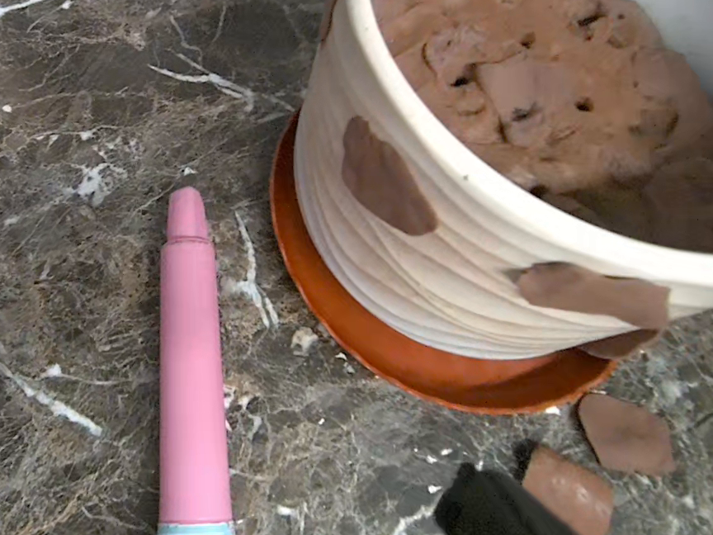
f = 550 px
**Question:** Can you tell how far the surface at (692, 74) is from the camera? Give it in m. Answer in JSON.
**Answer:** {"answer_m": 0.316}

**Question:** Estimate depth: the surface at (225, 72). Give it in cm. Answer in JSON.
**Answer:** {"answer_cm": 37.8}

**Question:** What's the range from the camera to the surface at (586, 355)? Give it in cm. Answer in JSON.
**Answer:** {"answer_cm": 35.9}

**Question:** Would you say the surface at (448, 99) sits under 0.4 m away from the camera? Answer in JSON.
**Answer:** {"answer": true}

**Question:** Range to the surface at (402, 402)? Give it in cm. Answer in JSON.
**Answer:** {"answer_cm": 34.2}

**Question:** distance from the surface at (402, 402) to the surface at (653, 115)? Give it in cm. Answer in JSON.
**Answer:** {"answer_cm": 17.9}

